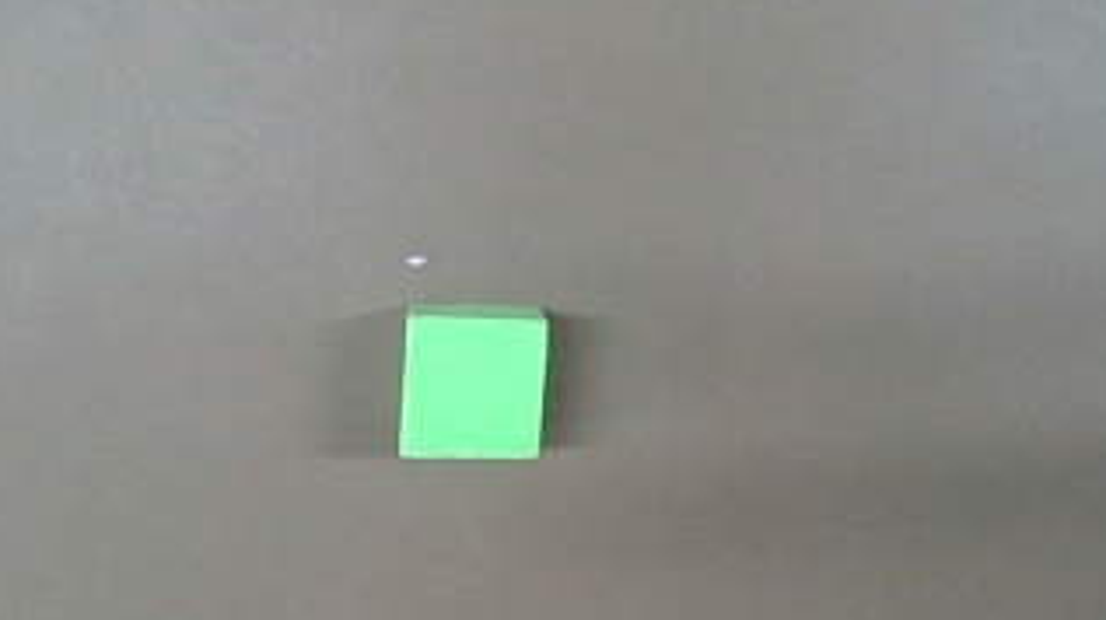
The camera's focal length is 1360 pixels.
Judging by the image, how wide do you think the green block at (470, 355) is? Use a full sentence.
The span of the green block at (470, 355) from edge to edge is 59 millimetres.
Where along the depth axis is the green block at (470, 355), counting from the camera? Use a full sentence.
The distance between the lens and the green block at (470, 355) is 570 millimetres.
